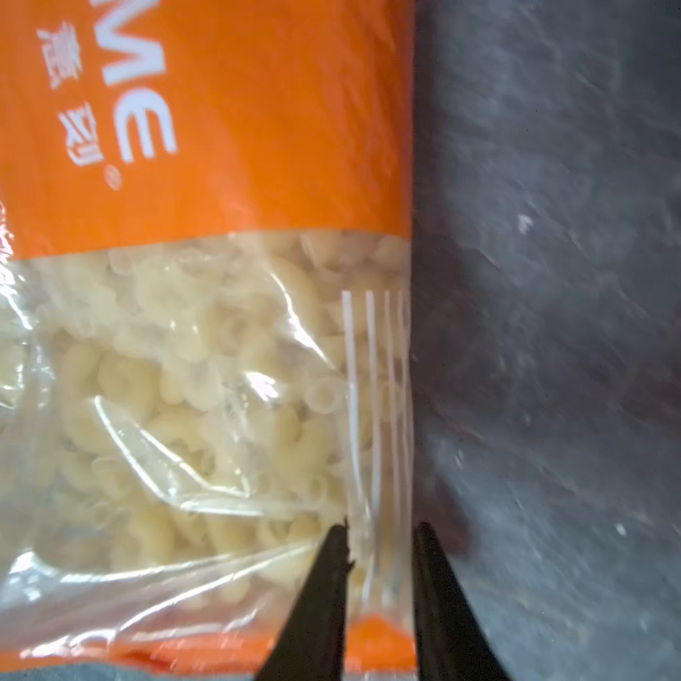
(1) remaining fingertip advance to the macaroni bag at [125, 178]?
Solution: 4.7 centimetres.
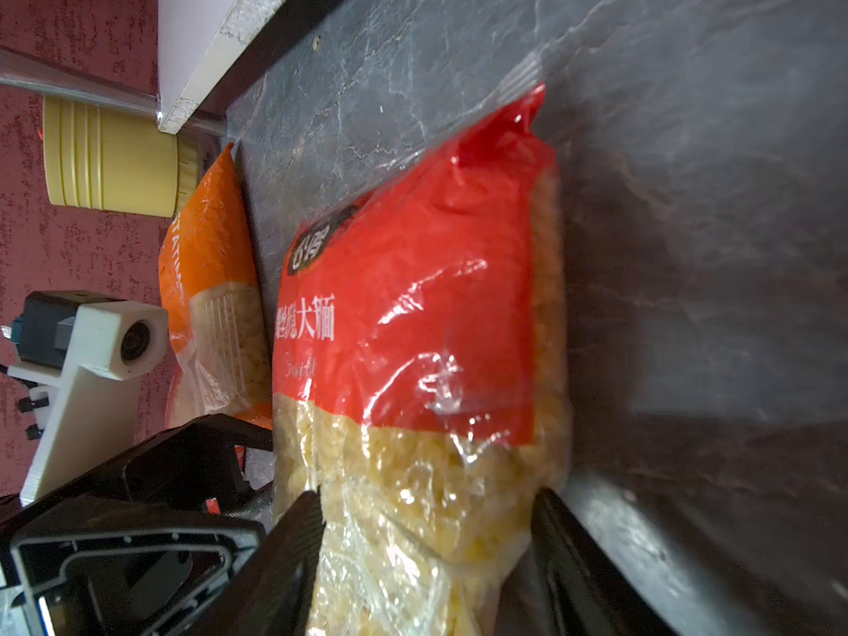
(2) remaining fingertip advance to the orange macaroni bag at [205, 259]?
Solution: 25.2 centimetres.
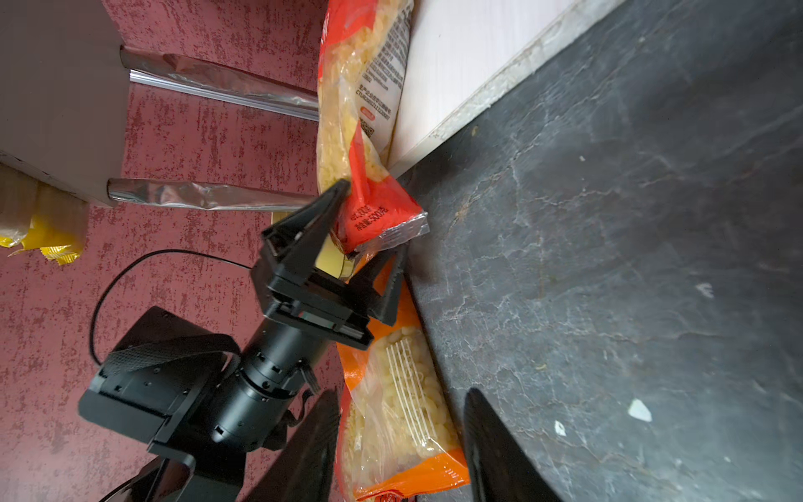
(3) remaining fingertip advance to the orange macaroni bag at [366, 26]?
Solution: 16.8 centimetres.
